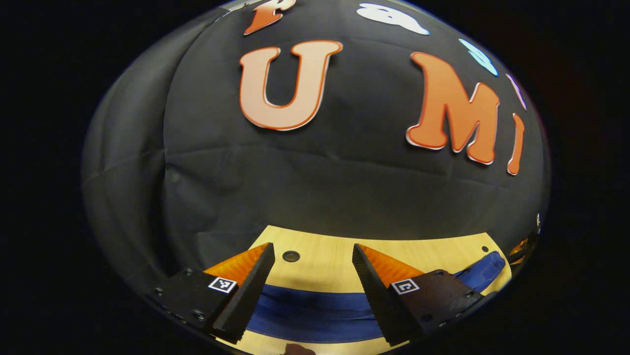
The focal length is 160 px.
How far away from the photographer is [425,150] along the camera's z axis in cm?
29.4

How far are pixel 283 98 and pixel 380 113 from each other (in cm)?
21.3

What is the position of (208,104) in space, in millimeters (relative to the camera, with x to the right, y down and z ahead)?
(-291, -241, 309)

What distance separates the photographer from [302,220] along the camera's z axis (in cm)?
49.1

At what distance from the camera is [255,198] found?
462 millimetres

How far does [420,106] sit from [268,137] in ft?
1.190

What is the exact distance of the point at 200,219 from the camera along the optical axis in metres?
0.485

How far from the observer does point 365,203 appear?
41.1 centimetres

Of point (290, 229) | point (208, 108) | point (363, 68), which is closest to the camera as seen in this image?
point (363, 68)

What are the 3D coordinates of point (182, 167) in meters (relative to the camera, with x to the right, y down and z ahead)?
(-0.446, -0.055, 0.391)

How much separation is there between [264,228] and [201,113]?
48.7 cm

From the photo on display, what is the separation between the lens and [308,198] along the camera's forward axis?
436mm

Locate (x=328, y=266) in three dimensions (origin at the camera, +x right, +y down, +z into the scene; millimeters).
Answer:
(41, 285, 401)

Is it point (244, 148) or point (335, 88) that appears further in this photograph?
point (244, 148)

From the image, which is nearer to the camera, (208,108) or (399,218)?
(208,108)

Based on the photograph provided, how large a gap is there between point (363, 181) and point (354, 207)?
0.098 meters

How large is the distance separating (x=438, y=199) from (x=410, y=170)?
0.161 meters

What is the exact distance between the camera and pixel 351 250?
1.554ft

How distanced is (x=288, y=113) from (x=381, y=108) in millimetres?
201

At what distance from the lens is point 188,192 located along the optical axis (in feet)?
1.409

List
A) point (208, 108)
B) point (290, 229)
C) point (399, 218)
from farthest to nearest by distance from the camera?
point (290, 229) > point (399, 218) > point (208, 108)

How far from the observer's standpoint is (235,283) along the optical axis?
0.222 ft
